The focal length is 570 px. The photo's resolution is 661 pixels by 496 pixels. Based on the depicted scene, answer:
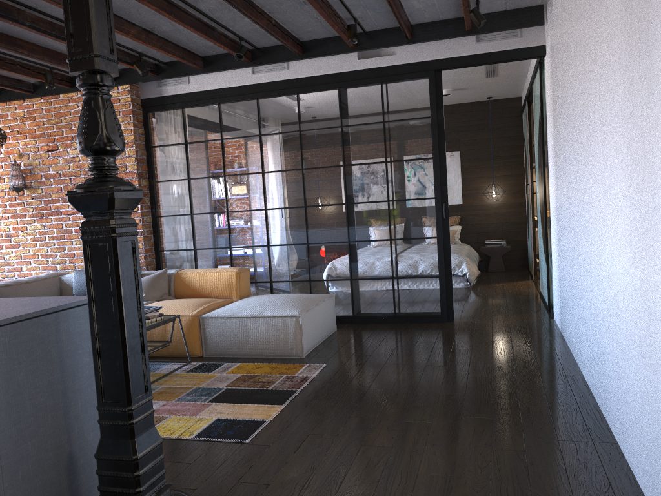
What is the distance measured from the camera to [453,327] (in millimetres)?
5246

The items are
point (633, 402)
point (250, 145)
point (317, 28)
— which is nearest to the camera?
point (633, 402)

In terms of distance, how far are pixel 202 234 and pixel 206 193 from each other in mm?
442

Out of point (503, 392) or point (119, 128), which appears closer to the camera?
point (119, 128)

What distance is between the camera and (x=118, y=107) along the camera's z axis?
19.7ft

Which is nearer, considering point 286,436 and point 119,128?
point 119,128

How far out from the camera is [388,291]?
5.59 m

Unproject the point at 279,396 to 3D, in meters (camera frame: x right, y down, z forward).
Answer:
(-0.31, 0.90, 3.55)

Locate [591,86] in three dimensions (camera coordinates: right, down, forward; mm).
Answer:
(1311, -827, 2875)

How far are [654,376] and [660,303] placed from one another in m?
0.29

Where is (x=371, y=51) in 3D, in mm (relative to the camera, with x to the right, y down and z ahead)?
(393, -1920, 5489)

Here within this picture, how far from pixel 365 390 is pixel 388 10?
3.04m

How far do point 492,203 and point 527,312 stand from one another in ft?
13.0

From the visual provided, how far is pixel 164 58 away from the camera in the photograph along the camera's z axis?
562cm

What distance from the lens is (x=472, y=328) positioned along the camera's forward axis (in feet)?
16.9

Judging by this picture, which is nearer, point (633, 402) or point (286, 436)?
point (633, 402)

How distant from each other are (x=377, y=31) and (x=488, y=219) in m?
4.93

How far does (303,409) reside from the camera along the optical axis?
10.9ft

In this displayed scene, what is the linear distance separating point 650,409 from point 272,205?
4331mm

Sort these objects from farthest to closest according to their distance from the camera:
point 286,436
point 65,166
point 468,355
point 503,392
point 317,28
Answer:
point 65,166
point 317,28
point 468,355
point 503,392
point 286,436

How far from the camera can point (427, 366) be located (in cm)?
403

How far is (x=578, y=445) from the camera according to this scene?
2.61m

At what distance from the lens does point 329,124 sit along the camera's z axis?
561 centimetres
